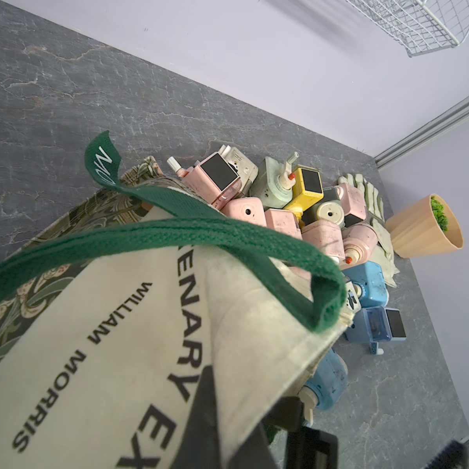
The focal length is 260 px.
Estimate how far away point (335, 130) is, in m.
0.73
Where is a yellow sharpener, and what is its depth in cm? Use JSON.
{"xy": [308, 188], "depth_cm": 45.4}
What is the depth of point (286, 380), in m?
0.07
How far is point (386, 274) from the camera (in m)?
0.62
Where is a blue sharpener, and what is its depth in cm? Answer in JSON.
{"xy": [365, 276], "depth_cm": 50.4}
